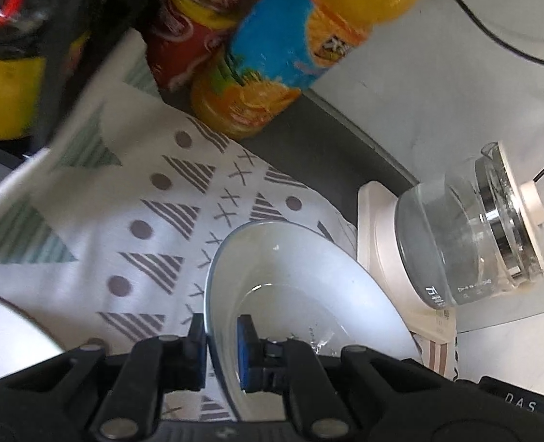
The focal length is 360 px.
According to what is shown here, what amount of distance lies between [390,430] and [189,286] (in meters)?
0.213

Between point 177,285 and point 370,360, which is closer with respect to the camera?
point 370,360

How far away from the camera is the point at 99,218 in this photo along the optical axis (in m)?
0.228

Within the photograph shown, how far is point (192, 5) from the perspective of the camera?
0.765ft

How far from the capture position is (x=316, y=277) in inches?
8.46

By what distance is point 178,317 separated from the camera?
0.239 m

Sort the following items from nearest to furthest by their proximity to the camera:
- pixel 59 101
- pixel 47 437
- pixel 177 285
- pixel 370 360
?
pixel 47 437 < pixel 370 360 < pixel 59 101 < pixel 177 285

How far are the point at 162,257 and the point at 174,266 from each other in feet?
0.036

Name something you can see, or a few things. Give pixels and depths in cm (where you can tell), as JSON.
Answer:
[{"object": "patterned cloth", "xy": [112, 215], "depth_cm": 23.5}, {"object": "red bottle", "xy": [204, 12], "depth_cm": 23.9}, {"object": "white plate", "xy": [306, 302]}]

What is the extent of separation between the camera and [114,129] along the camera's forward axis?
24.8cm

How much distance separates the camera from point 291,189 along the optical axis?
34.6cm

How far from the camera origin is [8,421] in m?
0.046

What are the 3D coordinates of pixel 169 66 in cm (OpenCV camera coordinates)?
(-8.4, -13.3, 28.0)

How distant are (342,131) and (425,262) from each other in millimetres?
168

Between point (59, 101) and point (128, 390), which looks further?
point (59, 101)

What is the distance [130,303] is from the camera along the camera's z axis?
22.1cm

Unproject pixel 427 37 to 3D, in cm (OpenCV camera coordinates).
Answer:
(15.4, -17.4, 29.1)

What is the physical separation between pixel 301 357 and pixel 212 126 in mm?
259
